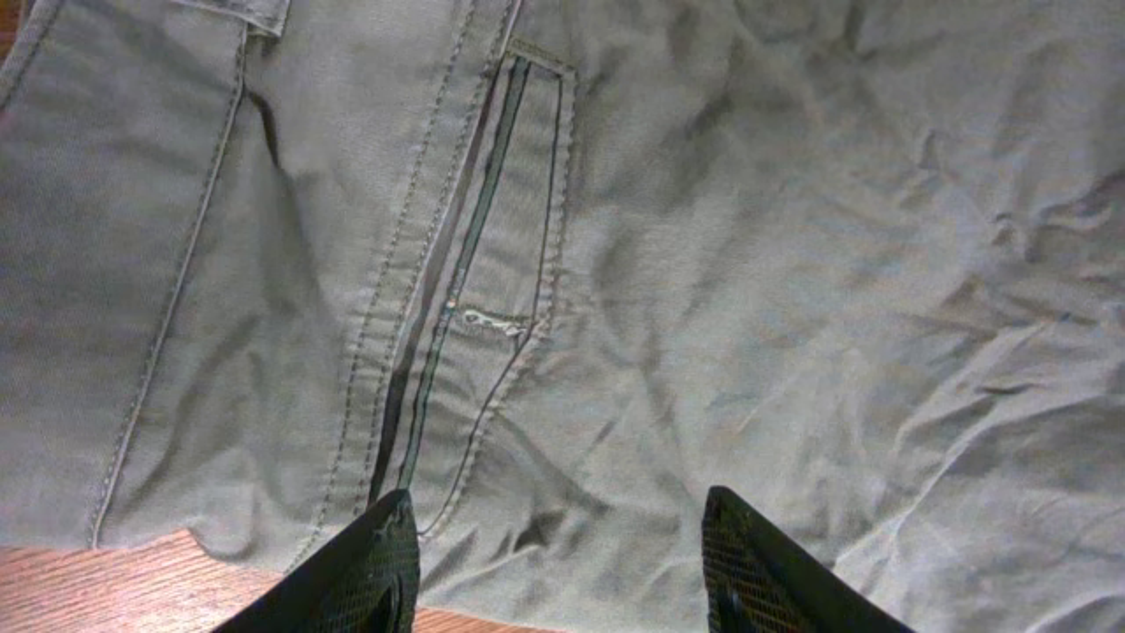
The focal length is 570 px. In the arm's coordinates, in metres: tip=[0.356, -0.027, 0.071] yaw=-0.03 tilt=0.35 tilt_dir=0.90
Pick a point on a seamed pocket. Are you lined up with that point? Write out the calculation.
Seamed pocket: pixel (484, 301)
Going straight down, the gripper lands at: (505, 387)
Error right in the image ≈ -0.006 m
Error up in the image ≈ 0.025 m
Image right, in the arm's axes = (cos(yaw), sin(yaw)) = (cos(-0.03), sin(-0.03)) = (1.000, -0.030)
Image up, in the arm's axes = (-sin(yaw), cos(yaw)) = (0.030, 1.000)
Move = error right × image right + error up × image up = -0.006 × (1.000, -0.030) + 0.025 × (0.030, 1.000) = (-0.005, 0.025) m
New position = tip + move = (0.356, -0.027) + (-0.005, 0.025) = (0.351, -0.002) m
Length of the move = √((-0.005)² + 0.025²) = 0.025 m
Lined up (within 0.02 m)? 0.025 ≥ 0.02, so no
